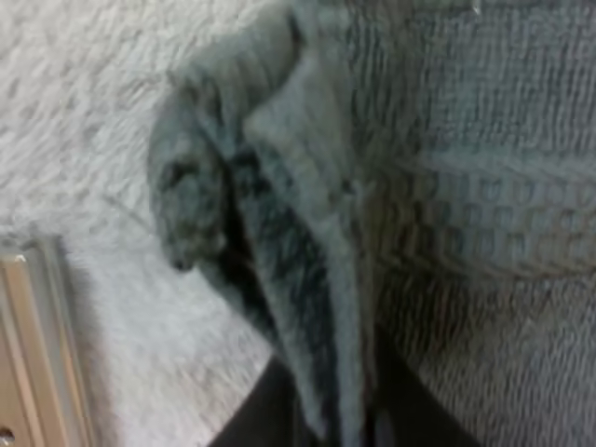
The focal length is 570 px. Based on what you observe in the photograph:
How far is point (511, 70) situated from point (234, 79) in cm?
5.6

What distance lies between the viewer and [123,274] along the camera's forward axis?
0.135m

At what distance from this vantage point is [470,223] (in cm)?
11.0

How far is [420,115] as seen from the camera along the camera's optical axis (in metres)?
0.106

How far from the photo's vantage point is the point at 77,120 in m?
0.120

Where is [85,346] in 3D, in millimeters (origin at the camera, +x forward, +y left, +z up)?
(140, 55, -28)

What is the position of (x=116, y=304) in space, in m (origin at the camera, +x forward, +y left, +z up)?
(0.138, 0.047, -0.017)

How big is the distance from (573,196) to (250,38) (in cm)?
7.5

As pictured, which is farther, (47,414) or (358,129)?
(47,414)

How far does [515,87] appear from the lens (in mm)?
116

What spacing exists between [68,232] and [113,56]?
0.041m

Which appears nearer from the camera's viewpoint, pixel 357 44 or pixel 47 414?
pixel 357 44

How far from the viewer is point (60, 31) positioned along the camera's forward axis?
11.4 cm

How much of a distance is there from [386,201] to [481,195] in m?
0.018

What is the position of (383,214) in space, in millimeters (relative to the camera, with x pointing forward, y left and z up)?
(110, -14, 4)

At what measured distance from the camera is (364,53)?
0.340 ft

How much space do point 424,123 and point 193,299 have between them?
2.65 inches

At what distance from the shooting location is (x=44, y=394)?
5.76 inches

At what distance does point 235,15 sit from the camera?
0.331 feet

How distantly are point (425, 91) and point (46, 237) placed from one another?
0.294 feet
